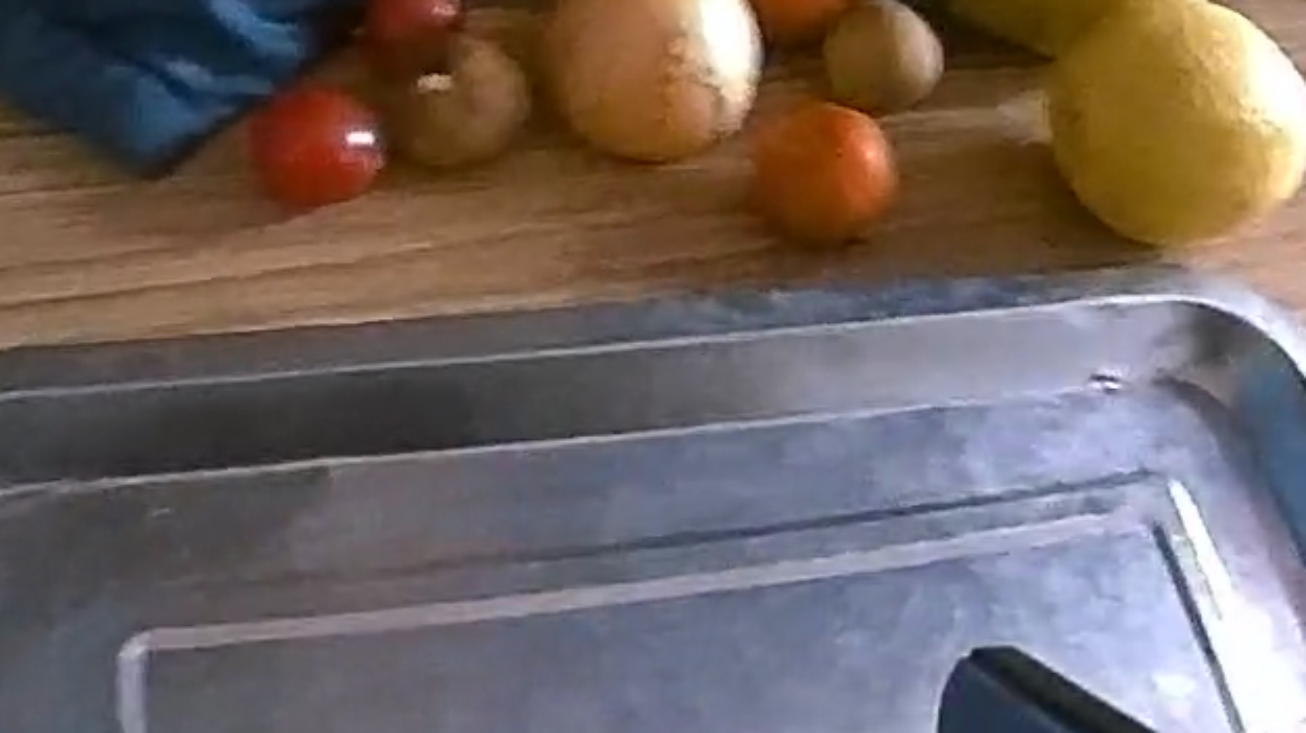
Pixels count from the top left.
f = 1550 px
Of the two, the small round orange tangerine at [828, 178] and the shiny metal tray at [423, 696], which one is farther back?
The small round orange tangerine.
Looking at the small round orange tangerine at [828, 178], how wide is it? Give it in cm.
3.1 centimetres.
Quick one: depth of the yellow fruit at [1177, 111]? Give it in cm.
30.8 centimetres.
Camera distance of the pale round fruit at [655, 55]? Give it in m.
0.316 metres.
